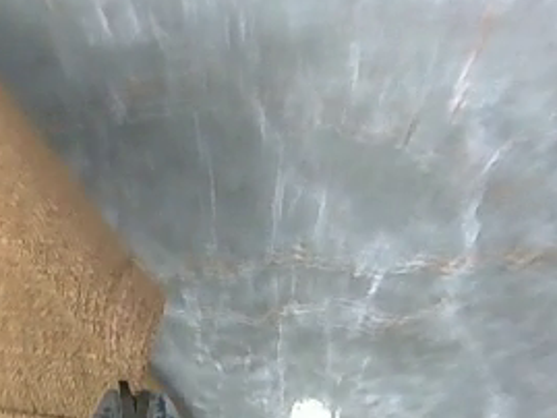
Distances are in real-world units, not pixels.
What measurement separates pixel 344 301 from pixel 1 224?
0.128 meters

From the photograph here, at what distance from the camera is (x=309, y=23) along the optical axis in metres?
0.313

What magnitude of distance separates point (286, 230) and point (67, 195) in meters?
0.091

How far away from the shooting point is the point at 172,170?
0.998 ft

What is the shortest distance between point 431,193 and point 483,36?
0.060 meters

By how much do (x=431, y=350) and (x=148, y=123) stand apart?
13.4cm

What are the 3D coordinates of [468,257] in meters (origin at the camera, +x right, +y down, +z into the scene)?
(0.067, 0.018, 0.305)

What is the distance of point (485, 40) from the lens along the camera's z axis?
315 millimetres

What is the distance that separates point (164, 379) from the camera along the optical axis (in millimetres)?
296

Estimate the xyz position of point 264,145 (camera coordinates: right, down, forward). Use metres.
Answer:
(-0.006, -0.023, 0.307)

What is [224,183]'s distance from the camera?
0.999 feet

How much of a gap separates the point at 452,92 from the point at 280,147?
65 millimetres

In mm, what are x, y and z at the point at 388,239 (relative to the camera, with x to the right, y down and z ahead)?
(39, 12, 305)

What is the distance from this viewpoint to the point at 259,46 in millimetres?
311

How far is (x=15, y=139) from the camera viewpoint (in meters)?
0.247

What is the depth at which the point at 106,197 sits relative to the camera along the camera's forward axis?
0.302 meters

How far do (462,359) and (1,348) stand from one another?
0.164 meters

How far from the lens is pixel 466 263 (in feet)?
1.001
